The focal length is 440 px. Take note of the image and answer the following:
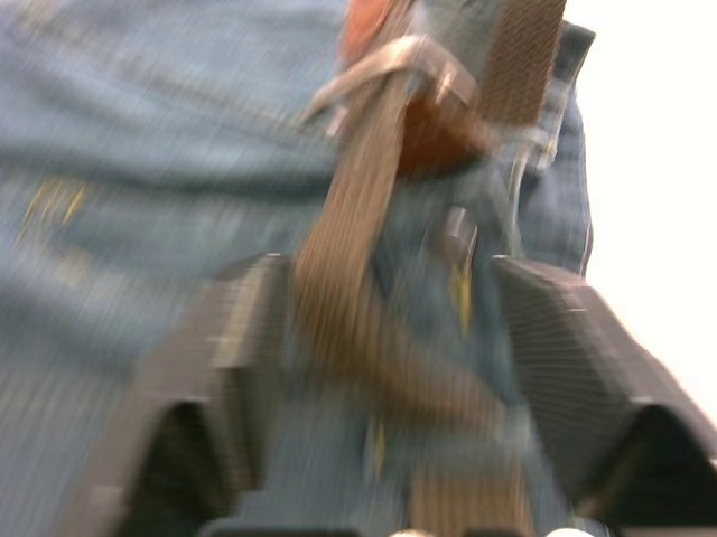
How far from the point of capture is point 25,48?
20.0 cm

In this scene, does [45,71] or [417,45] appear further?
[45,71]

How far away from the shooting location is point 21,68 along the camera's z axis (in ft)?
0.629

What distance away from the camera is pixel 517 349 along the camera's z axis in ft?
0.293

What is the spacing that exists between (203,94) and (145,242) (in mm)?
87

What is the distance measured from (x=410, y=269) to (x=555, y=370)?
66 millimetres

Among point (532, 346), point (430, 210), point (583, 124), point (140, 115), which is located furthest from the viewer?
point (583, 124)

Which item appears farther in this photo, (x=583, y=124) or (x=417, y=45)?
(x=583, y=124)

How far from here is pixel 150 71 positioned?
8.22 inches

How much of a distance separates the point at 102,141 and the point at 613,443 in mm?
198

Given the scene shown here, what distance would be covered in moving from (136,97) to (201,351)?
179mm

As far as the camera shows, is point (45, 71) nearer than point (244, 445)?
No

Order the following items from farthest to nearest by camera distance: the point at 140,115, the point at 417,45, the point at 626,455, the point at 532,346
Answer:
the point at 140,115
the point at 417,45
the point at 532,346
the point at 626,455

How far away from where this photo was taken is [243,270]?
0.263ft

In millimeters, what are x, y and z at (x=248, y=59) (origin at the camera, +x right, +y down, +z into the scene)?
(-55, -107, 225)

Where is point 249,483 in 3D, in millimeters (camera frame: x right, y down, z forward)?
(-17, 34, 69)

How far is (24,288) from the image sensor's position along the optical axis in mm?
144

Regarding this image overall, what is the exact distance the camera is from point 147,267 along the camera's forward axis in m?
0.154

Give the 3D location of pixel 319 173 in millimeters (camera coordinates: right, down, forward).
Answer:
(-15, -39, 181)

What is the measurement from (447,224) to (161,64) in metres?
0.168

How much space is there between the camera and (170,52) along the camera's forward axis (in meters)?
0.219

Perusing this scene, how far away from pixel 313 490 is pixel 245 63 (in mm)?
200

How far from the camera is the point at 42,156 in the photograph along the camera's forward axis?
0.560 feet
